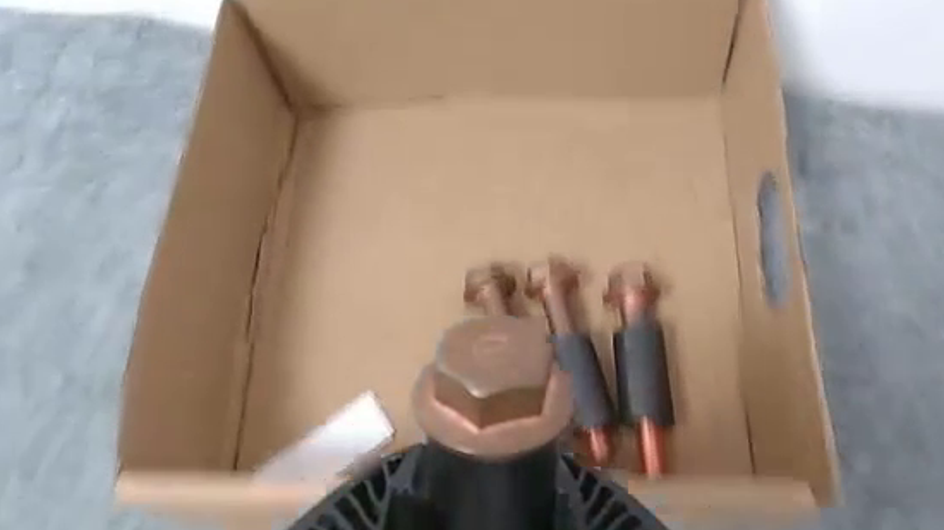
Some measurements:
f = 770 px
How broad is the bolt seen at (493, 361)? A rough figure will do.
around 16mm
Along the viewing direction, how far away is the bolt seen at (493, 361)? A rough figure will do.
around 110mm
